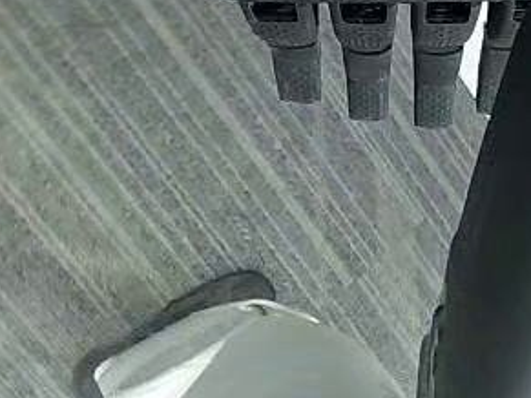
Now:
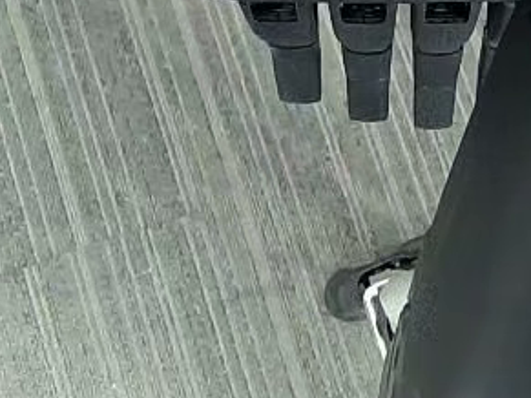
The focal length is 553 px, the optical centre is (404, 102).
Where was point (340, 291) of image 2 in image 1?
[85, 377]
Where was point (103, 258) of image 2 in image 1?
out of view
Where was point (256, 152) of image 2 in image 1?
out of view
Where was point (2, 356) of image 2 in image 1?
out of view
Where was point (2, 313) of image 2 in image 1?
out of view
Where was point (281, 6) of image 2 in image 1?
on the gripper
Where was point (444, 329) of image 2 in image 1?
on the gripper
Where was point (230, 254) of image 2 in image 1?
out of view
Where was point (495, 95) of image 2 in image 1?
on the gripper
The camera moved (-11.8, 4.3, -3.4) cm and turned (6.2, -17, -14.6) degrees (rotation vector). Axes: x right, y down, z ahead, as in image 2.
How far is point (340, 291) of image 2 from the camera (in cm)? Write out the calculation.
Same point in image 1: (85, 377)
Lens distortion: small
Corrected for the turn = (85, 377) rotated by (-6.2, 17, 14.6) degrees = (207, 349)
Shift in x = 207 − 340 = -133 px
Pixels from centre = 207 − 404 = -197 px
Depth = (focal length × move right − pixels from centre × move ahead) / shift = (553 × (-11.8) − (-197) × (-3.4)) / (-133) = (-6525.4 − 669.8) / (-133) = -7195.2 / (-133) = 54.1 cm
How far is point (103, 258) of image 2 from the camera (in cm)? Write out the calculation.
Same point in image 1: out of view, so can't triangulate
Estimated depth ≈ 55.4 cm
